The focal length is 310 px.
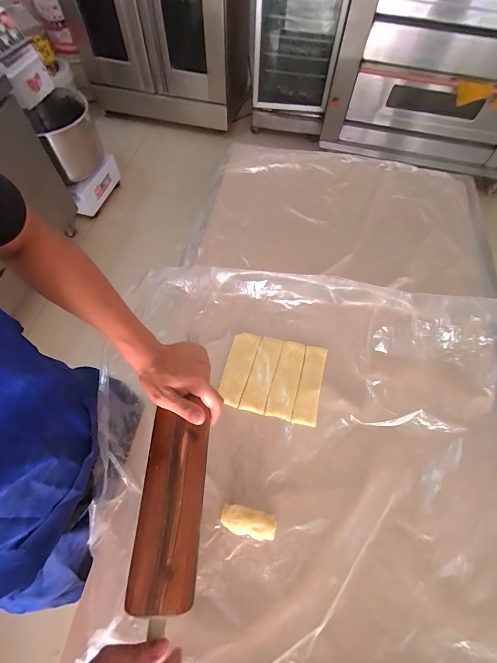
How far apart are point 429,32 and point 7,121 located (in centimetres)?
196.6

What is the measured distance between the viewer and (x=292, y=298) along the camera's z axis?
69.9 cm

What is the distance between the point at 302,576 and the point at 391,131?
2232 millimetres

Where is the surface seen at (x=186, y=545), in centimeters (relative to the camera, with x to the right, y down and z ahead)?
(-7.3, 25.4, 36.9)

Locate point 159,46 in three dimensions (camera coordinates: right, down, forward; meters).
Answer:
(-0.615, -1.972, 2.149)

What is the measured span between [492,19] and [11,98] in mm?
2114

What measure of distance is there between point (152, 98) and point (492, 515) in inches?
114.16

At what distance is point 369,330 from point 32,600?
2.340ft

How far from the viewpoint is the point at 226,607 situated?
1.573 feet

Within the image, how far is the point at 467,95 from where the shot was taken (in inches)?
60.10

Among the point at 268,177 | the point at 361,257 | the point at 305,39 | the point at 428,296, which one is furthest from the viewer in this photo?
the point at 305,39

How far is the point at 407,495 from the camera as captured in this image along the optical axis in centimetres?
55.3

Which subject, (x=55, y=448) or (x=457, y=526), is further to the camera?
(x=457, y=526)

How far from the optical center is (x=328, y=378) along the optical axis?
0.649 m

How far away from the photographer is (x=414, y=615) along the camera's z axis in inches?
19.25

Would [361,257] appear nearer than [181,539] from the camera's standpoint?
No

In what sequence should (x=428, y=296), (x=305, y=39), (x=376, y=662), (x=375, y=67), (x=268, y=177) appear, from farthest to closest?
(x=305, y=39), (x=375, y=67), (x=268, y=177), (x=428, y=296), (x=376, y=662)

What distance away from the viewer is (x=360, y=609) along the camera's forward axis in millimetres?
494

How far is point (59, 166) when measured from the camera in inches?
64.45

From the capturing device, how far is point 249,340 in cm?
66.7

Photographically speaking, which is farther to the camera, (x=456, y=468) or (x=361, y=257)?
(x=361, y=257)

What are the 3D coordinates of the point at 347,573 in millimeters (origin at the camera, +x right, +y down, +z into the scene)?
(157, 382, 491)

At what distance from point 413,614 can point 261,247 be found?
2.513ft
